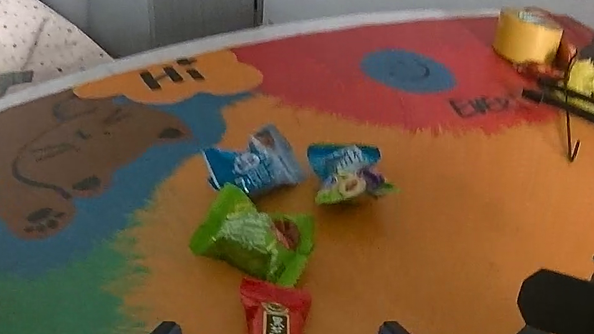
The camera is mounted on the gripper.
For the blue packet @ column 256, row 165 to have a larger x coordinate than the yellow tape roll, which way must the x-axis increase across the image: left or right? Left.
To drag the yellow tape roll toward the centre of the photo, which way should it be pulled, right or left? Left.
If you moved straight from the lens to each object at the same pace, which trip, to the green packet @ column 250, row 235 or the yellow tape roll, would be quicker? The green packet.
If the robot collected items in top-down order as shown in the photo, which of the blue packet @ column 256, row 165 or the yellow tape roll would be collected earlier? The yellow tape roll.
If you set aside whichever of the blue packet @ column 256, row 165 and the yellow tape roll is farther from the camera, is the blue packet @ column 256, row 165 what remains? Yes.
To put the blue packet @ column 256, row 165 on the opposite side of the blue-green packet @ column 347, row 173 in the camera's view, should it be moved right or left? Right.
